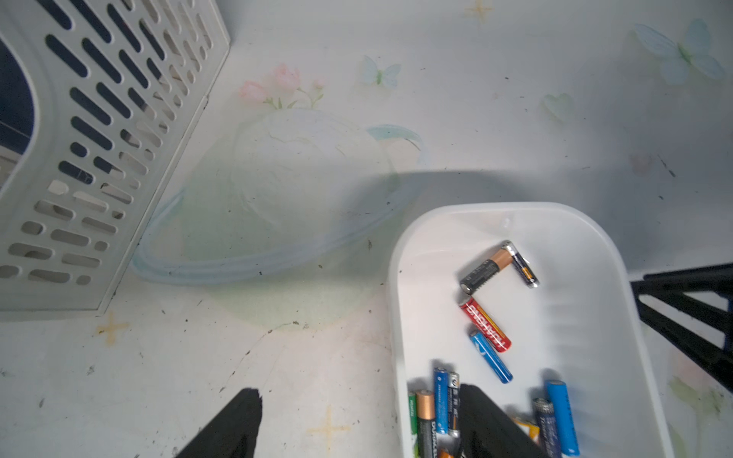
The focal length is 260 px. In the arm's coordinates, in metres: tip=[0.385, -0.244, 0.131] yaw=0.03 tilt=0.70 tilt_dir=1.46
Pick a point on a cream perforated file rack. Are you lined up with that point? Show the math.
Cream perforated file rack: pixel (99, 138)
Where the gripper would land, going straight down: (343, 340)
Gap right in the picture ≈ -0.158 m
Gap up in the picture ≈ 0.125 m
Picture right, in the arm's axes = (cos(yaw), sin(yaw)) = (cos(0.03), sin(0.03)) = (1.000, 0.030)
Picture up, in the arm's axes = (-sin(yaw), cos(yaw)) = (-0.030, 1.000)
Move = gap right · picture right + gap up · picture up = -0.158 · (1.000, 0.030) + 0.125 · (-0.030, 1.000) = (-0.162, 0.120) m
Goal = tip + move = (0.385, -0.244) + (-0.162, 0.120) = (0.223, -0.124) m
Length of the move = √((-0.162)² + 0.120²) = 0.202 m
Lined up (within 0.02 m)? 0.202 ≥ 0.02, so no
